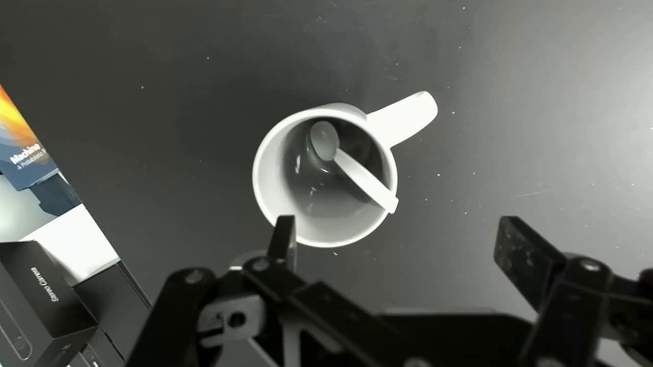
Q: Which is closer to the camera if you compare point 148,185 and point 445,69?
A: point 445,69
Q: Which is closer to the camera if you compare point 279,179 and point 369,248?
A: point 279,179
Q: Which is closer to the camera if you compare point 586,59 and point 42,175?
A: point 586,59
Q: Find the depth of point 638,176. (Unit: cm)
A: 32.5
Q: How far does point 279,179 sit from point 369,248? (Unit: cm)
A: 15.0
